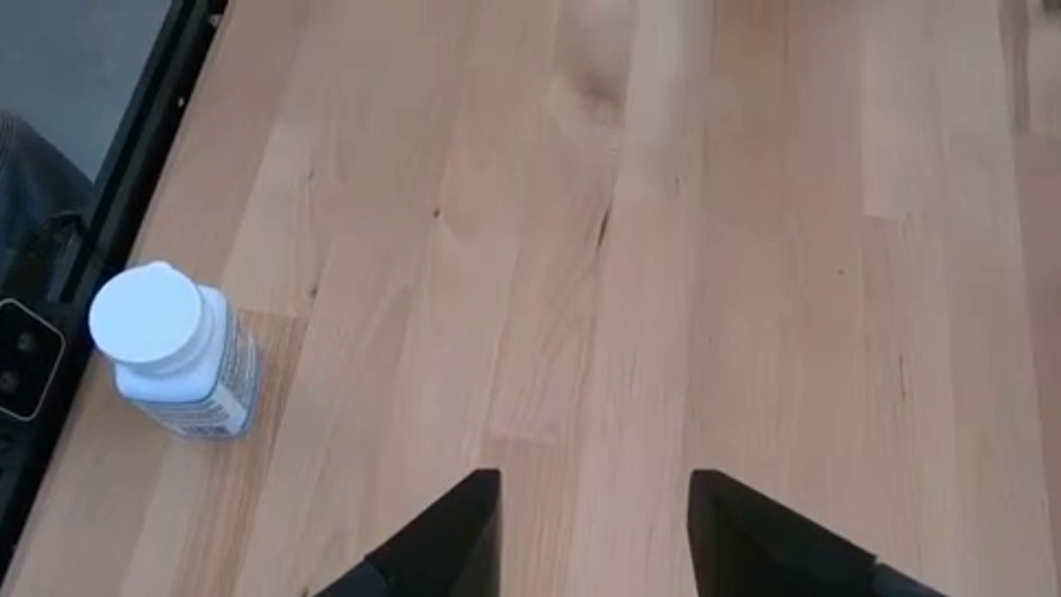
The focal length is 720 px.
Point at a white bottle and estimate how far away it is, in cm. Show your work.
Pixel: (172, 339)
Opposite edges: (139, 407), (220, 295)
Size in the image = √((220 - 139)² + (407 - 295)²) = 138 px
True size ≈ 5.3 cm
Distance = focal length · true size / size in the image = 720 · 5.3 / 138 = 27.7 cm
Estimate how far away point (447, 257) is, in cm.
37.0
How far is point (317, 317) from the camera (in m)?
0.353
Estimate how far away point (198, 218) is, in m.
0.366
